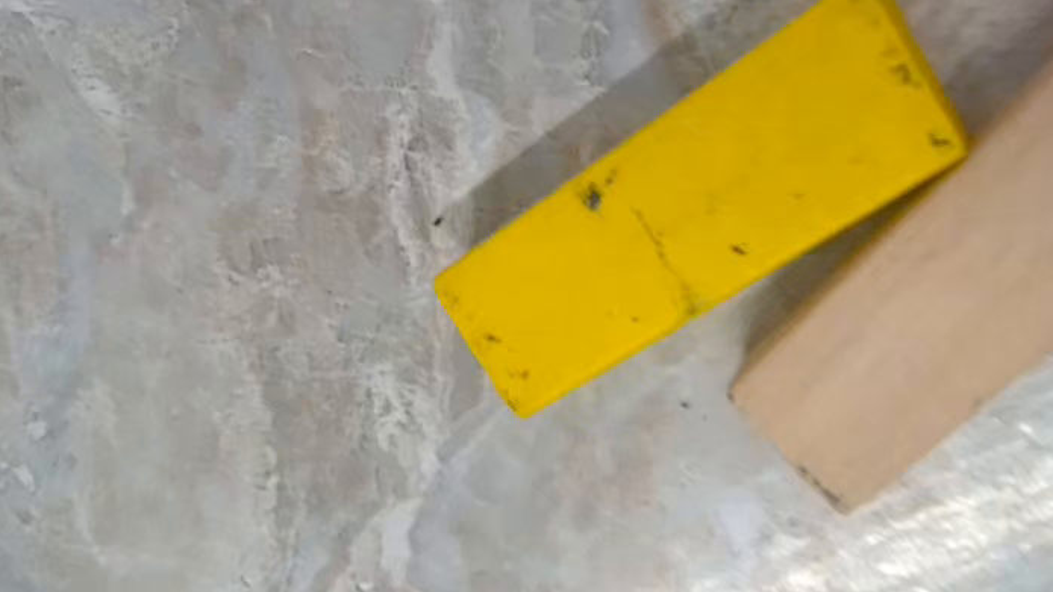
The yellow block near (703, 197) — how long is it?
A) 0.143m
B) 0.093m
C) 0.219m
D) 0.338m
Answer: B
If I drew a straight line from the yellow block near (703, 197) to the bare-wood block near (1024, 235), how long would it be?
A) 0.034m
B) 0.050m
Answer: B
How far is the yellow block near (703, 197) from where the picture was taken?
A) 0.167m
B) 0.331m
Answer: A
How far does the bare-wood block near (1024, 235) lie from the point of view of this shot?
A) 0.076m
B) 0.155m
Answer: B
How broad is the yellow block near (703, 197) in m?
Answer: 0.030m.
